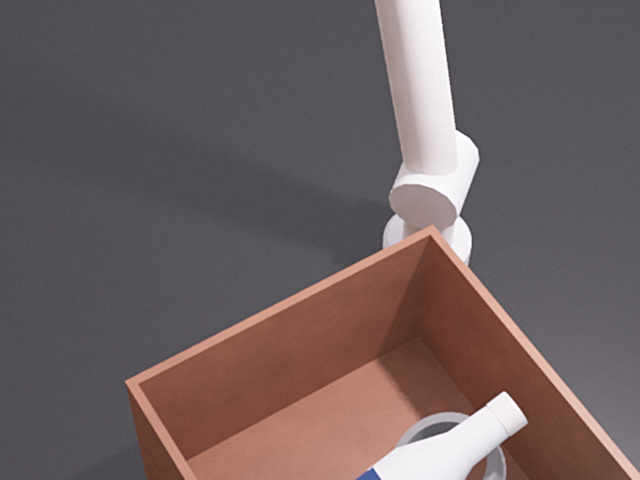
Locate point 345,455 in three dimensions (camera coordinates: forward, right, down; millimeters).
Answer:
(1245, 23, 197)

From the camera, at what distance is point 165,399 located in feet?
3.736

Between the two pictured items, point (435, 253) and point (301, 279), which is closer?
point (435, 253)

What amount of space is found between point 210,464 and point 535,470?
0.292m

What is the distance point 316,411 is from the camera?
1271 millimetres

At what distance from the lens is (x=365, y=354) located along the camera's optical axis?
1285 mm

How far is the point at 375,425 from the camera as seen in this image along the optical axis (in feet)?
4.143

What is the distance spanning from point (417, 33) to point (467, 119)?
39.4 centimetres

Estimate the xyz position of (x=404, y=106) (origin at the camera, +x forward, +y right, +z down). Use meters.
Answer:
(1.173, 0.073, -0.115)

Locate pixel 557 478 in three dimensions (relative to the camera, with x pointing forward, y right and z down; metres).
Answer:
(1.174, 0.204, 0.205)

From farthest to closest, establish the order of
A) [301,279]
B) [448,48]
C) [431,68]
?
[448,48] > [301,279] > [431,68]

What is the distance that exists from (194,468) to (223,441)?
0.122 ft

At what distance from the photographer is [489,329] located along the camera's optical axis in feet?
3.815

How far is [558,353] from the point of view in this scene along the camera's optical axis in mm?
1313

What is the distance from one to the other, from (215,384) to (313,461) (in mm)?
136

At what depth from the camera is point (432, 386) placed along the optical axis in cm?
128.7

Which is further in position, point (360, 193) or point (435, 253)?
point (360, 193)

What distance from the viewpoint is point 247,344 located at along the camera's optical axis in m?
1.148

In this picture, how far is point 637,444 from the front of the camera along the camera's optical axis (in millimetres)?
1256

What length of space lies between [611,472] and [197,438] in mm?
369

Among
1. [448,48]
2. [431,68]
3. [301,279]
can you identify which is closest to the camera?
[431,68]

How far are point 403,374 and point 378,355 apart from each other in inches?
1.18

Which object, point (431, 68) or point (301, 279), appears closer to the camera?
point (431, 68)
